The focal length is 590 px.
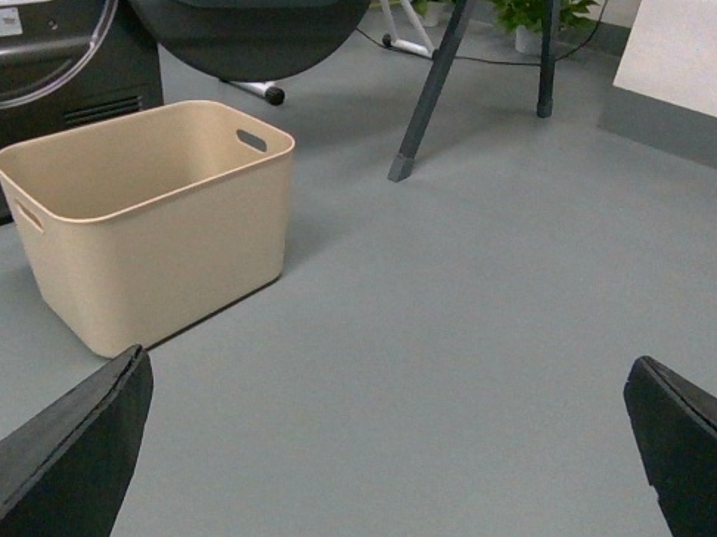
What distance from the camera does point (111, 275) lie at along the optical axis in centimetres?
73.5

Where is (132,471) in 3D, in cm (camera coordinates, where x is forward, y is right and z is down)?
(9.3, -3.6, 3.3)

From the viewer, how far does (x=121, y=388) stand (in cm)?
8.5

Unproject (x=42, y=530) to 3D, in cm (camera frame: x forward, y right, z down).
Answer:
(6.9, -3.8, 3.1)

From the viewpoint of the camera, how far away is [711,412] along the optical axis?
0.283 ft

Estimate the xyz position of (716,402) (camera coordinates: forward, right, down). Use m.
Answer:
(0.089, 0.053, 0.020)

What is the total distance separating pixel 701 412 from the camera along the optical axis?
0.086 meters

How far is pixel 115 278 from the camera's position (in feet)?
2.432

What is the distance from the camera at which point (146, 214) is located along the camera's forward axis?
723 mm

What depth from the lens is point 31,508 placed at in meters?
0.066

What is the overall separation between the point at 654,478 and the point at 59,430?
90 millimetres

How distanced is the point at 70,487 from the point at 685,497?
0.086m

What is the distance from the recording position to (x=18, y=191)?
28.61 inches

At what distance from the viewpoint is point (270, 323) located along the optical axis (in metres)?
0.932
